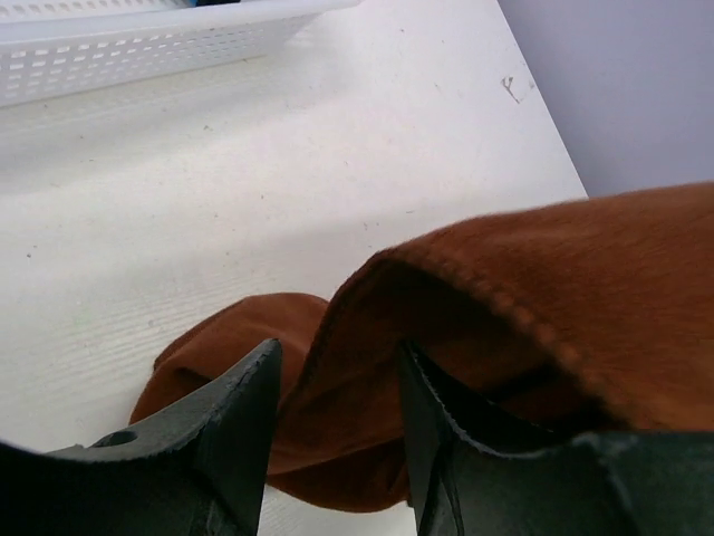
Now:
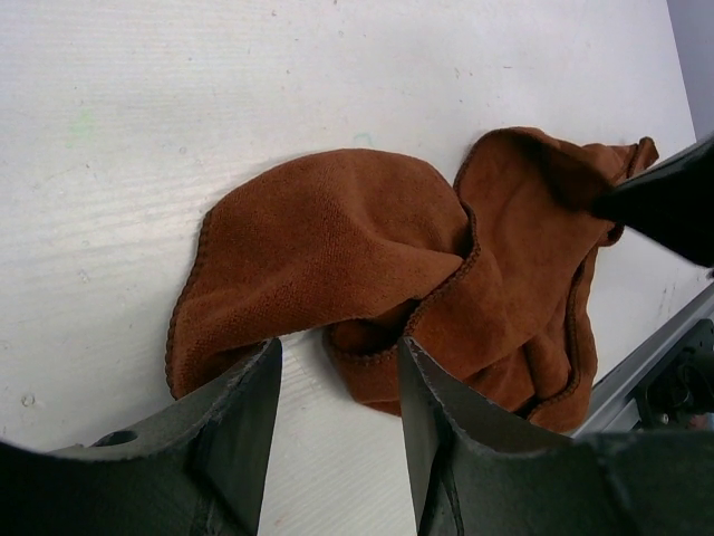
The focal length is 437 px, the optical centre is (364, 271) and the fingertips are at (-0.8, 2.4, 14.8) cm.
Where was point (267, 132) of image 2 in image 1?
[213, 300]
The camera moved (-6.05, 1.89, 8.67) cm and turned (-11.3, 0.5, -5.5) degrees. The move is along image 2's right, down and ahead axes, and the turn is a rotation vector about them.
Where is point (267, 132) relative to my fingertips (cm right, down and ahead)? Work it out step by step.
In image 1: (213, 300)
Lens distortion: small
Corrected for the turn = (213, 300) rotated by (11.3, -0.5, 5.5) degrees = (209, 198)
Parallax in y = 198 − 132 = 66 px
Pixels from centre = 198 − 271 = -73 px
Depth = (focal length × move down − pixels from centre × move ahead) ÷ parallax = (437 × 1.89 − (-73) × 8.67) ÷ 66 = (825.93 − (-632.91)) ÷ 66 = 1458.84 ÷ 66 = 22.1 cm
Right of the camera = (x − centre x) × depth ÷ focal length = (267 − 364) × 22.1 ÷ 437 = -4.9 cm
Down from the camera = (y − centre y) × depth ÷ focal length = (132 − 271) × 22.1 ÷ 437 = -7.0 cm
Offset = (right, down, depth) − fingertips = (-4.9, -7.0, 22.1) − (-0.8, 2.4, 14.8) = (-4.1, -9.4, 7.3) cm
Between the fingers? no
